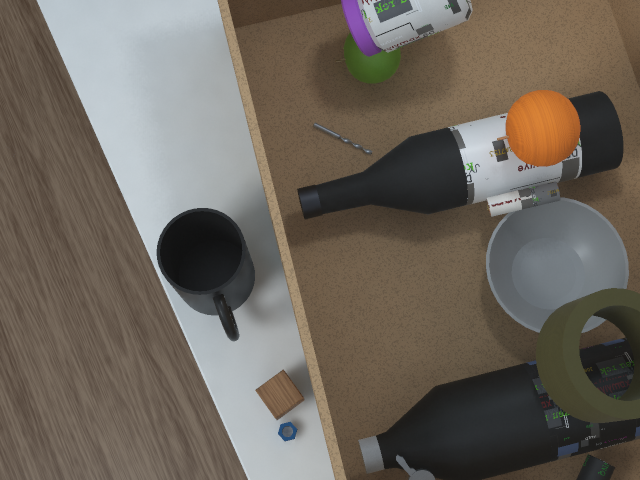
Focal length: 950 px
Q: Estimate how far the bottle at [503, 421] lies from the battery at [523, 199] in the physical scene. (in centimeters)
A: 20.6
Q: Estimate depth: the bottle at [503, 421]. (in centimeters)
A: 80.0
Q: What's the depth of the battery at [523, 199] in this frame in centimeters?
A: 87.5
Q: How far off is the mug at [207, 264] from the bowl at [553, 260] in centimeters?
A: 33.4
Q: is the mug at [207, 264] behind point [154, 302] depth-wise
Reply YES or NO.
A: NO
Q: depth from camera for the bowl at [553, 260]
(in centimeters)
A: 91.8
Q: How far back from the lens is point [341, 385] in centimeters?
A: 89.5
